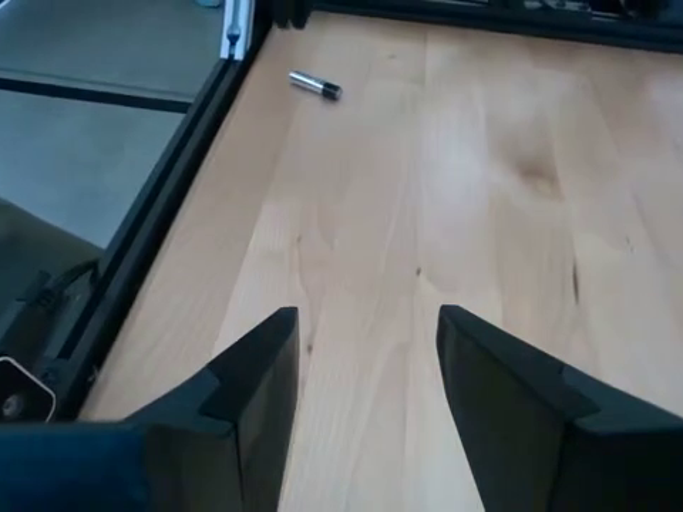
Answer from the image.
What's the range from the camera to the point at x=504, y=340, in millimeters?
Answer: I'd estimate 87mm.
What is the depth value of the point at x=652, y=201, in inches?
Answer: Roughly 12.2in.
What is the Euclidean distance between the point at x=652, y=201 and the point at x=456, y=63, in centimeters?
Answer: 19.5cm
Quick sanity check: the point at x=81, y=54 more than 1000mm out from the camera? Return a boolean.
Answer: true
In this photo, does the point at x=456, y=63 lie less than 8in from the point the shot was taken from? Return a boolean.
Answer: false
